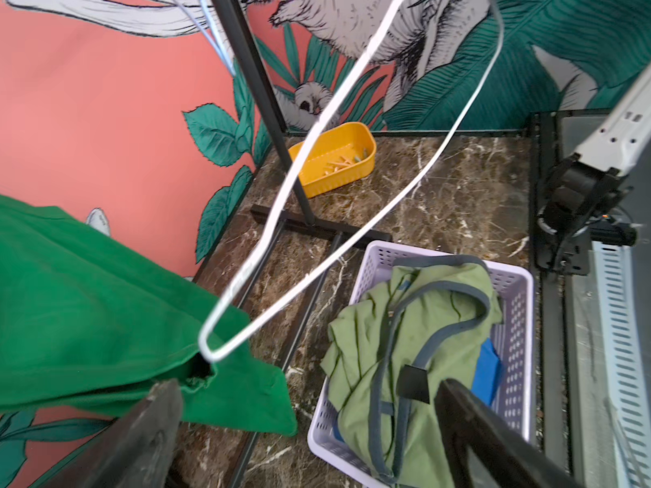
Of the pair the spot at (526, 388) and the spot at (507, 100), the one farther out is the spot at (507, 100).
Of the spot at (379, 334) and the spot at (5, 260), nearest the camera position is the spot at (5, 260).
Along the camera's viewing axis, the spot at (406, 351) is 40.3 cm out.
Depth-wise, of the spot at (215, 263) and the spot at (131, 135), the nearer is the spot at (131, 135).
